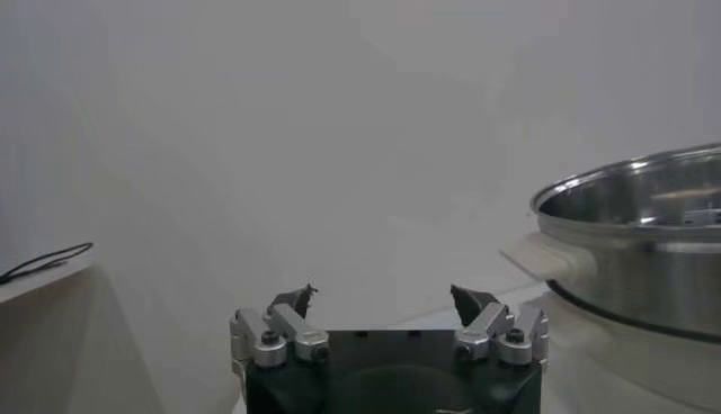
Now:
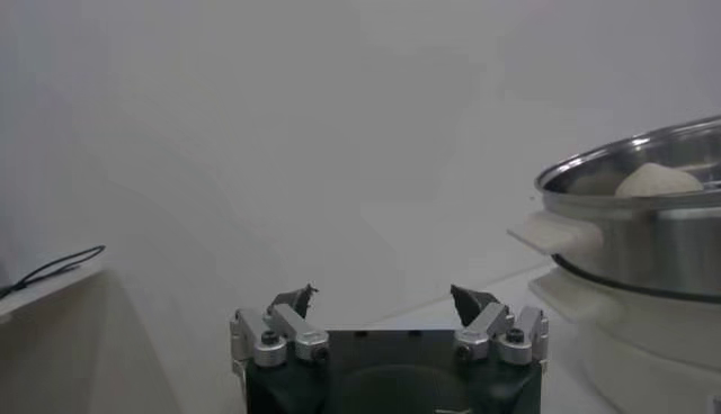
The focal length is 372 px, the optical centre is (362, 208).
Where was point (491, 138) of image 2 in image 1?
[490, 153]
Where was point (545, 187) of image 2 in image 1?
[541, 208]
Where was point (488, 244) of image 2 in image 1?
[482, 259]
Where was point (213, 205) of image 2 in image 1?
[205, 207]
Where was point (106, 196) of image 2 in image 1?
[97, 193]
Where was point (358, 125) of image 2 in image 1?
[356, 133]
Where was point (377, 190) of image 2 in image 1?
[373, 200]
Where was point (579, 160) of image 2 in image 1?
[576, 181]
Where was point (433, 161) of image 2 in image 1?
[430, 173]
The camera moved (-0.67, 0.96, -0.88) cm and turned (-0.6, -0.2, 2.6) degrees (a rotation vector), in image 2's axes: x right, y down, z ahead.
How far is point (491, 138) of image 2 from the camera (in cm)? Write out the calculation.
In image 1: (490, 153)
Lens distortion: small
Without the rotation = (490, 153) rotated by (0.6, 0.2, -2.6) degrees = (489, 143)
Parallax in y = 143 - 138 = 5 px, too small to triangulate
Estimated depth ≈ 65.4 cm
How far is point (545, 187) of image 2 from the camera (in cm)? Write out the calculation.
In image 1: (541, 208)
Lens distortion: small
Without the rotation = (541, 208) rotated by (0.6, 0.2, -2.6) degrees = (542, 196)
Parallax in y = 196 - 187 = 9 px, too small to triangulate
Estimated depth ≈ 37.9 cm
